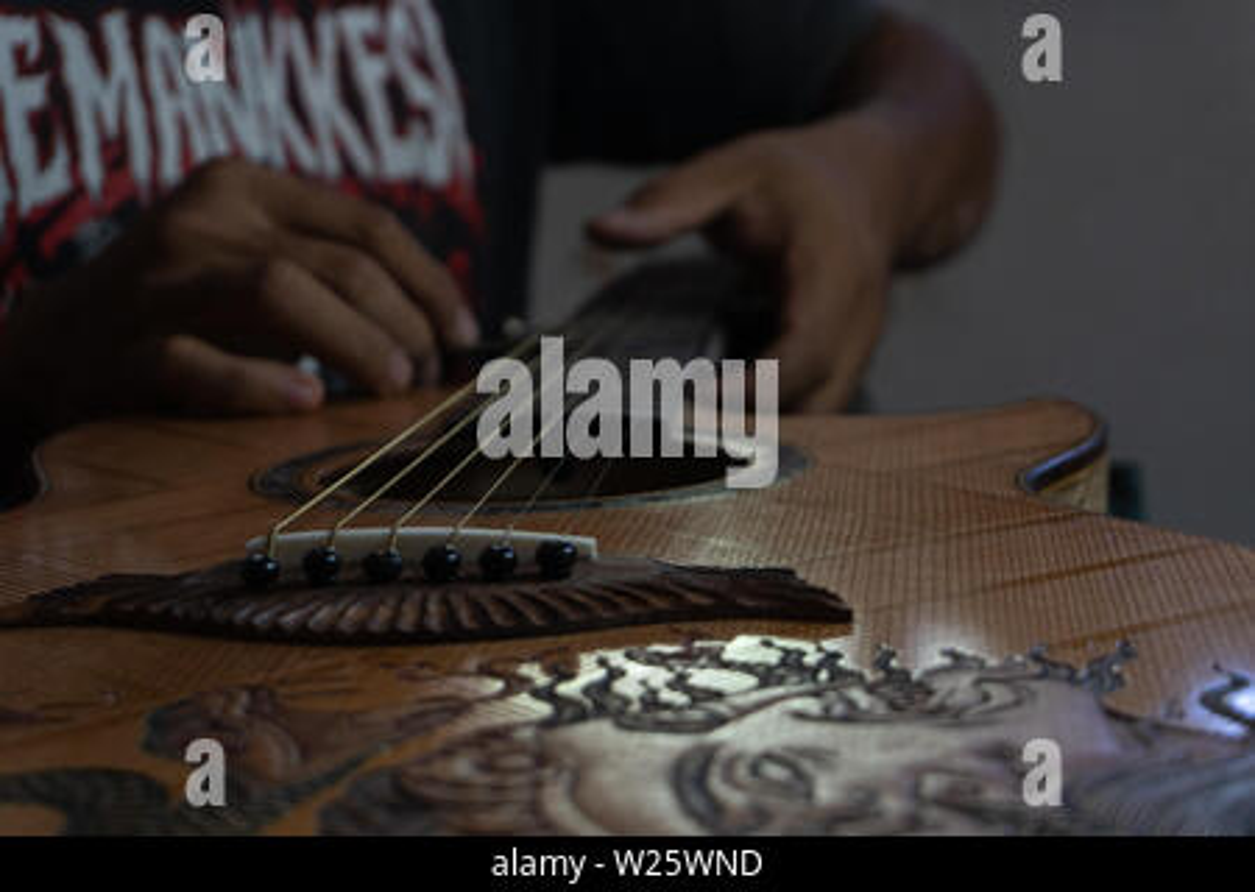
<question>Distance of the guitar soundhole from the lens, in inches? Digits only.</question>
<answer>17.7</answer>
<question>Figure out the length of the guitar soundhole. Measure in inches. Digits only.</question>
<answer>4.7</answer>
